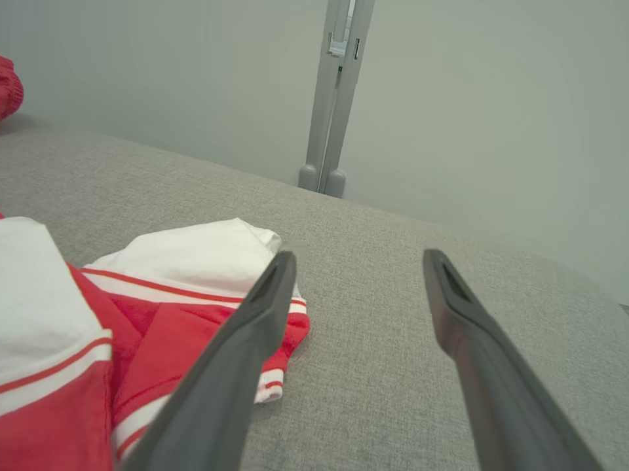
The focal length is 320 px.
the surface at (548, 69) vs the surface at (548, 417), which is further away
surface at (548, 69)
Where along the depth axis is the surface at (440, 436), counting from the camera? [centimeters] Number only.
19.1
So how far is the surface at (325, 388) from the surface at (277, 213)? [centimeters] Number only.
18.8
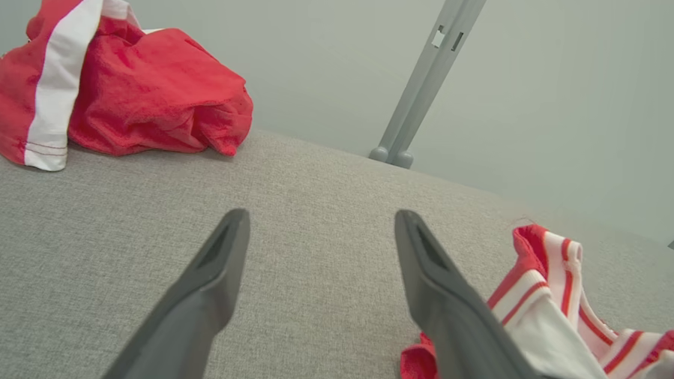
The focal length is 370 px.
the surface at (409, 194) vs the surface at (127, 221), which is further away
surface at (409, 194)
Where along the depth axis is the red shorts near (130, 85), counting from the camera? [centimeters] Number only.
26.4
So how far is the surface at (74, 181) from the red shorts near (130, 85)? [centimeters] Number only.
8.1
